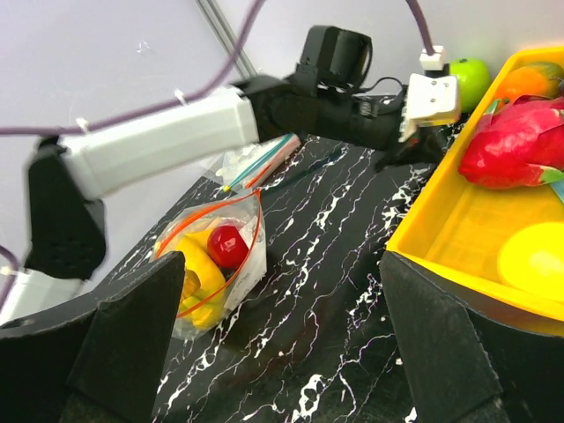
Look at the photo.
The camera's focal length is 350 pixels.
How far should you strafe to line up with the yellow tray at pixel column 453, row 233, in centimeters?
19.9 centimeters to the right

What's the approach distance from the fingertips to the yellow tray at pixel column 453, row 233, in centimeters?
16.1 centimeters

